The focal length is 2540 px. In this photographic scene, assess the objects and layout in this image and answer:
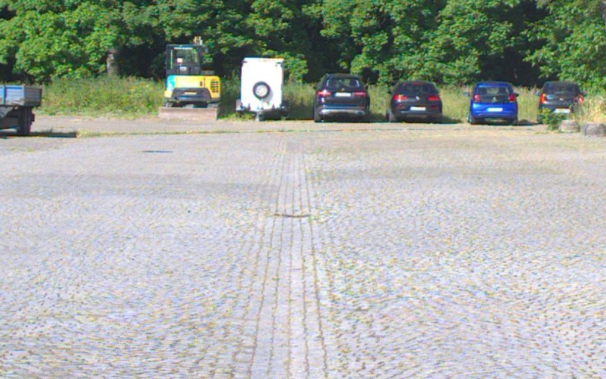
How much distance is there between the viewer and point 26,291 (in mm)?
17693

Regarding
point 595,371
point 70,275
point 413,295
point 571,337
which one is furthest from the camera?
point 70,275

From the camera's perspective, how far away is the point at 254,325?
16018 mm

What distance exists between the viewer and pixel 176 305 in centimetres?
1692

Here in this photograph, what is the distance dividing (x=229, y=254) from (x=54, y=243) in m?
1.68

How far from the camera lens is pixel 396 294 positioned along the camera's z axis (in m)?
17.9

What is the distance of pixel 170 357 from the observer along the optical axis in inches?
544

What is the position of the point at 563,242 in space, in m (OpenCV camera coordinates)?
(2.37, 0.48, 23.09)

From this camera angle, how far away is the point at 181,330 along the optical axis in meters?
15.2

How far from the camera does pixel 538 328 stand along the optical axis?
15.4 metres

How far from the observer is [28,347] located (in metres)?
14.0

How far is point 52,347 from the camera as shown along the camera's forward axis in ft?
46.1

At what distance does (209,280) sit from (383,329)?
3.64m

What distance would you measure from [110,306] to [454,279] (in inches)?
132

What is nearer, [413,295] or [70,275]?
[413,295]

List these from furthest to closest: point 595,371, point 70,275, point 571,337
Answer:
point 70,275 → point 571,337 → point 595,371

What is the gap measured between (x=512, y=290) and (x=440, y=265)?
7.89 ft

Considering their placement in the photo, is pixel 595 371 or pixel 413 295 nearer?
pixel 595 371

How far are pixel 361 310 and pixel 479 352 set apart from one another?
2.75 meters

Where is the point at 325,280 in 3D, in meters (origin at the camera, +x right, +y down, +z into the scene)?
(0.17, 0.69, 19.29)

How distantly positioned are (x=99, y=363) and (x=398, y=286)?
17.9ft

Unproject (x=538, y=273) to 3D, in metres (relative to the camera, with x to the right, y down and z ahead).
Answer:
(1.82, 0.64, 19.66)
